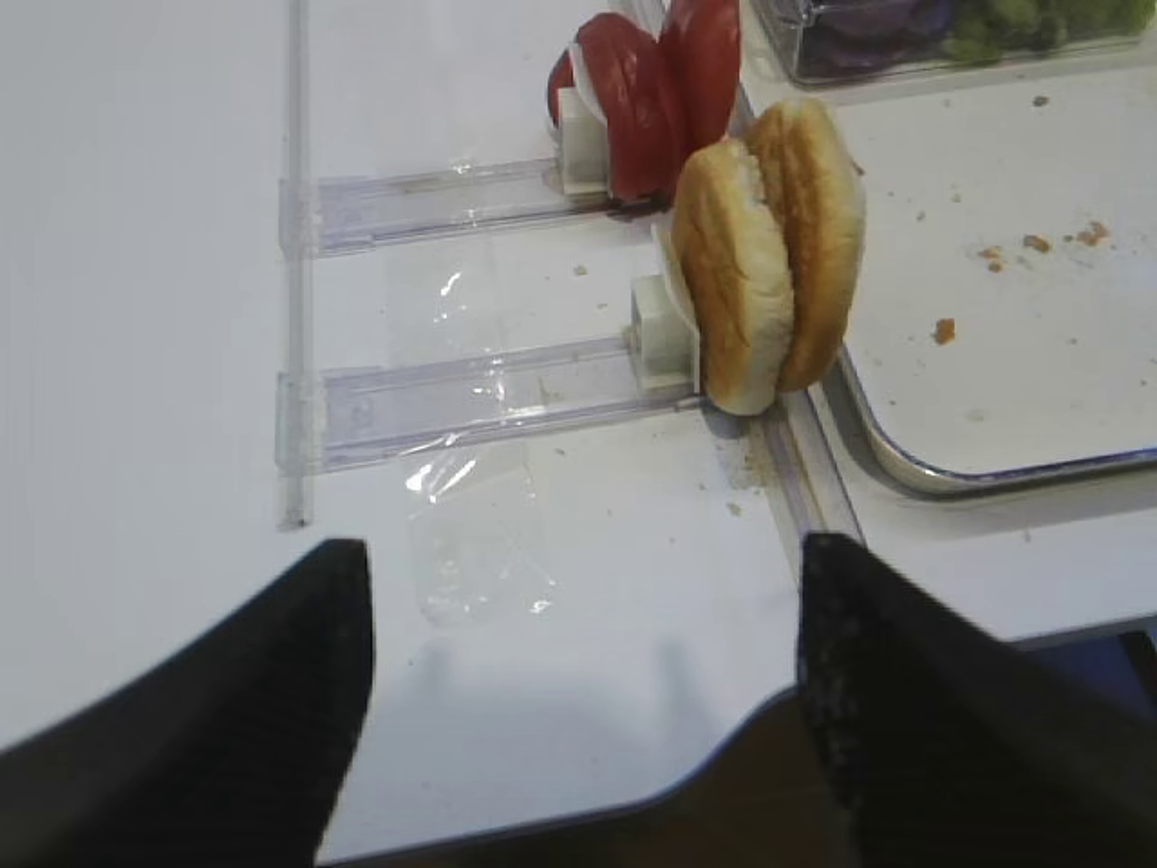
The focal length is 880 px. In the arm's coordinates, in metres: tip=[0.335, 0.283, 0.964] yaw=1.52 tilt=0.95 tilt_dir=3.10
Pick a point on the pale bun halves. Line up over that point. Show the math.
Pale bun halves: at (769, 254)
Spot straight below the gripper: (591, 795)
Gap right in the image ~ 0.054 m
Gap up in the image ~ 0.129 m
Image right, in the arm's axes = (cos(yaw), sin(yaw)) = (cos(1.52), sin(1.52)) = (0.051, 0.999)
Image up, in the arm's axes = (-sin(yaw), cos(yaw)) = (-0.999, 0.051)
Move = gap right * image right + gap up * image up = 0.054 * (0.051, 0.999) + 0.129 * (-0.999, 0.051) = (-0.126, 0.061) m
Target = tip + move = (0.335, 0.283) + (-0.126, 0.061) = (0.209, 0.344) m
Distance to move = sqrt((-0.126)**2 + 0.061**2) = 0.140 m
Lined up to begin with (within 0.02 m)? 0.140 >= 0.02, so no
